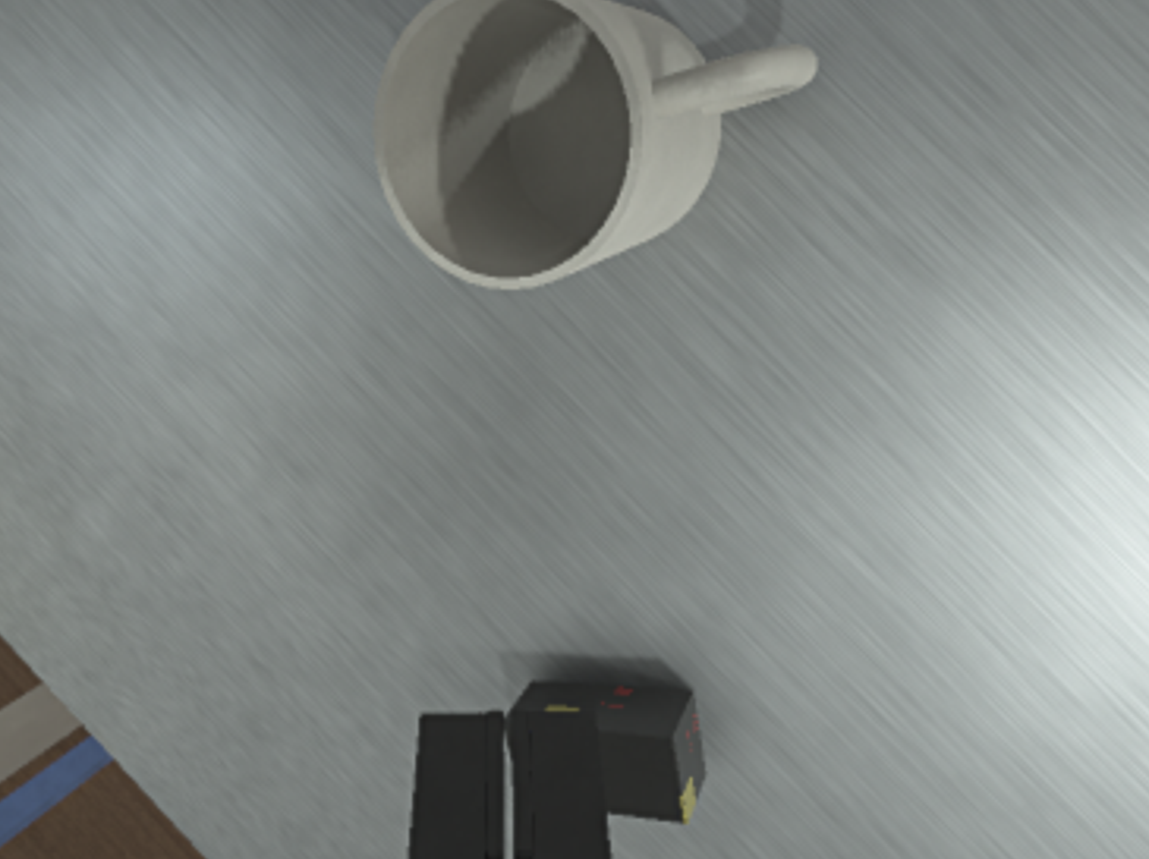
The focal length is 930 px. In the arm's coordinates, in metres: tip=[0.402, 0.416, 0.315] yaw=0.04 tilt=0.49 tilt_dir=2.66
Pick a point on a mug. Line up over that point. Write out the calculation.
Mug: pixel (549, 127)
Spot straight below the gripper: (788, 343)
Offset right in the picture ≈ -0.088 m
Offset up in the picture ≈ 0.071 m
Picture right, in the arm's axes = (cos(yaw), sin(yaw)) = (cos(0.04), sin(0.04)) = (0.999, 0.040)
Picture up, in the arm's axes = (-sin(yaw), cos(yaw)) = (-0.040, 0.999)
Move = offset right × picture right + offset up × picture up = -0.088 × (0.999, 0.040) + 0.071 × (-0.040, 0.999) = (-0.091, 0.067) m
Target = tip + move = (0.402, 0.416) + (-0.091, 0.067) = (0.311, 0.483) m
Length of the move = √((-0.091)² + 0.067²) = 0.113 m
Lined up before moving (within 0.02 m)? 0.113 ≥ 0.02, so no
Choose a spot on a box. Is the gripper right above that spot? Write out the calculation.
Box: pixel (634, 744)
Spot straight below the gripper: (788, 343)
Offset right in the picture ≈ -0.038 m
Offset up in the picture ≈ -0.156 m
Picture right, in the arm's axes = (cos(yaw), sin(yaw)) = (cos(0.04), sin(0.04)) = (0.999, 0.040)
Picture up, in the arm's axes = (-sin(yaw), cos(yaw)) = (-0.040, 0.999)
Move = offset right × picture right + offset up × picture up = -0.038 × (0.999, 0.040) + (-0.156) × (-0.040, 0.999) = (-0.032, -0.157) m
Target = tip + move = (0.402, 0.416) + (-0.032, -0.157) = (0.370, 0.259) m
Length of the move = √((-0.032)² + (-0.157)²) = 0.160 m
Lined up (within 0.02 m)? 0.160 ≥ 0.02, so no
